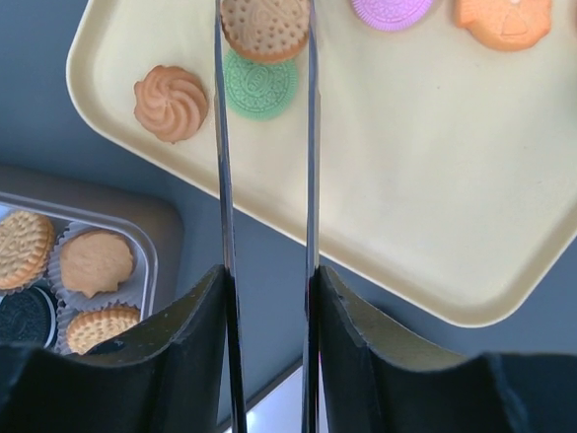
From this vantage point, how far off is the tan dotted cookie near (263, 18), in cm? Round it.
20cm.
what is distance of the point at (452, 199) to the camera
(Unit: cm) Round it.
24cm.
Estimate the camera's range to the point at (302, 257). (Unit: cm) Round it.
25cm.
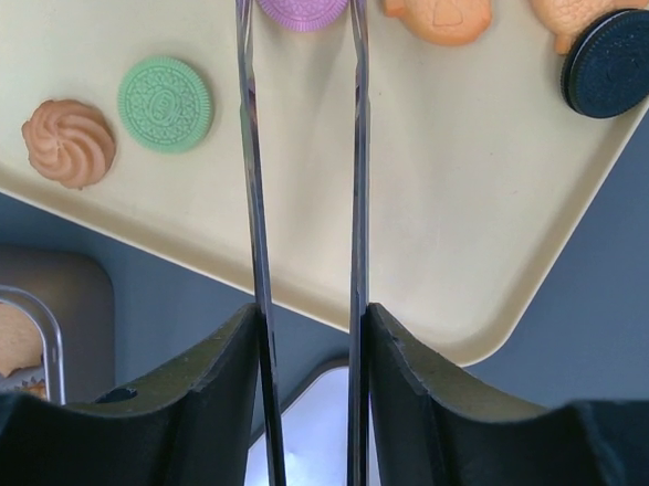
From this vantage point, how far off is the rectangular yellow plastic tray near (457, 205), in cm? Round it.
23cm.
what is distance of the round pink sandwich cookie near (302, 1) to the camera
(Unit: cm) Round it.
19cm.
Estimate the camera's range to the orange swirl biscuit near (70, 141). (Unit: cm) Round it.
20cm.
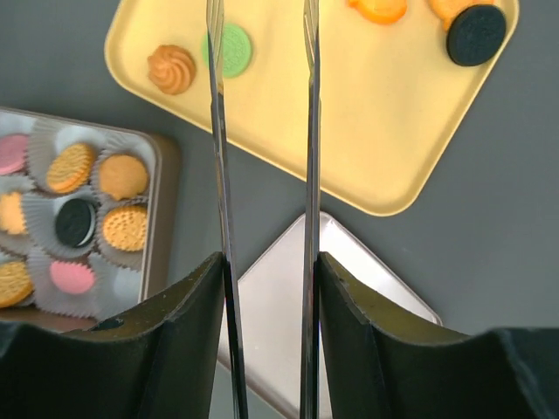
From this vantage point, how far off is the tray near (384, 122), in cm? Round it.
31cm.
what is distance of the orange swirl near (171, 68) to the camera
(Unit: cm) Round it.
30cm.
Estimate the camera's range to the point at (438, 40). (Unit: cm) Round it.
29cm.
